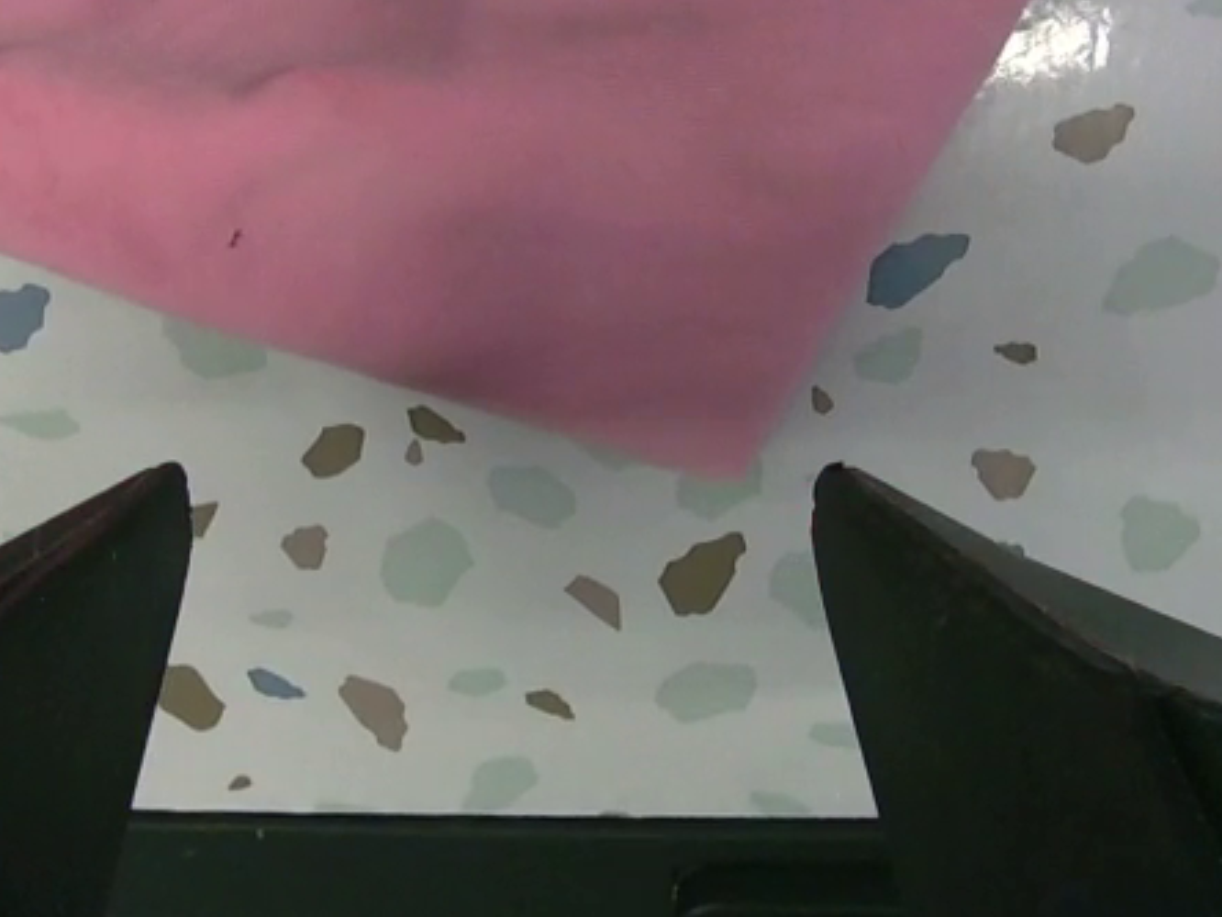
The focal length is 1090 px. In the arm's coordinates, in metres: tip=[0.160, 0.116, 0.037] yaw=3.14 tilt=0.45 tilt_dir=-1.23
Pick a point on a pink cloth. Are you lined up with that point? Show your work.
Pink cloth: at (502, 48)
Going straight down, the gripper lands at: (532, 393)
Offset right in the image ≈ -0.004 m
Offset up in the image ≈ 0.055 m
Image right, in the arm's axes = (cos(yaw), sin(yaw)) = (cos(3.14), sin(3.14)) = (-1.000, 0.002)
Image up, in the arm's axes = (-sin(yaw), cos(yaw)) = (-0.002, -1.000)
Move = offset right · image right + offset up · image up = -0.004 · (-1.000, 0.002) + 0.055 · (-0.002, -1.000) = (0.004, -0.055) m
Goal = tip + move = (0.160, 0.116) + (0.004, -0.055) = (0.164, 0.061) m
Distance to move = √(0.004² + (-0.055)²) = 0.055 m
Lined up (within 0.02 m)? 0.055 ≥ 0.02, so no
